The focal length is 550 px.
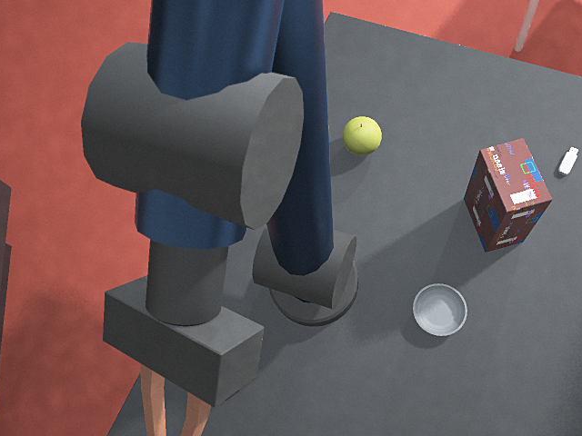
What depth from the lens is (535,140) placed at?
0.921 meters

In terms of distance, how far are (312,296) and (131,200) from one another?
1.348 meters

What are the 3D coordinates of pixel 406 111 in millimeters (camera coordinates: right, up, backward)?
(205, 190, -979)

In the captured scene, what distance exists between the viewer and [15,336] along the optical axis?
180.8 centimetres

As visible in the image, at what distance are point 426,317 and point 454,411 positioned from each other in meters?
0.138

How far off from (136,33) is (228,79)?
6.843 ft

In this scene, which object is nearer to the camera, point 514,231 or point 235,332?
point 235,332

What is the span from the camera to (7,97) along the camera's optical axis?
2200 mm

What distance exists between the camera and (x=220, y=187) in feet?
1.118

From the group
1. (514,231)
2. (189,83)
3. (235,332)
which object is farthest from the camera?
(514,231)

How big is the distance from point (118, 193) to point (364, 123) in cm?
127.4

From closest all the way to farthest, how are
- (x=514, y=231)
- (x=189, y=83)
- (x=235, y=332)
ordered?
(x=189, y=83) → (x=235, y=332) → (x=514, y=231)

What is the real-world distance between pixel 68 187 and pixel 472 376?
1635 millimetres

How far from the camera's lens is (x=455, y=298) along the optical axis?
0.831 metres

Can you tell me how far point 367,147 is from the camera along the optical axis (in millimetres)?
914

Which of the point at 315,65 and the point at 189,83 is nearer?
the point at 189,83

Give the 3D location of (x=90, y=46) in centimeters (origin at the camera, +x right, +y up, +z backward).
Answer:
(-80.2, 68.6, -224.0)

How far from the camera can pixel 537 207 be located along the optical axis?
723 mm

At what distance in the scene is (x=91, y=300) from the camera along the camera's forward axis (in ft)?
5.961

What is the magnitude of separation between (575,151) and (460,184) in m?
0.193

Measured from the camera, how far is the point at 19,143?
2104 mm

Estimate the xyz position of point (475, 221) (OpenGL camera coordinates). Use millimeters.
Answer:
(291, -5, -867)
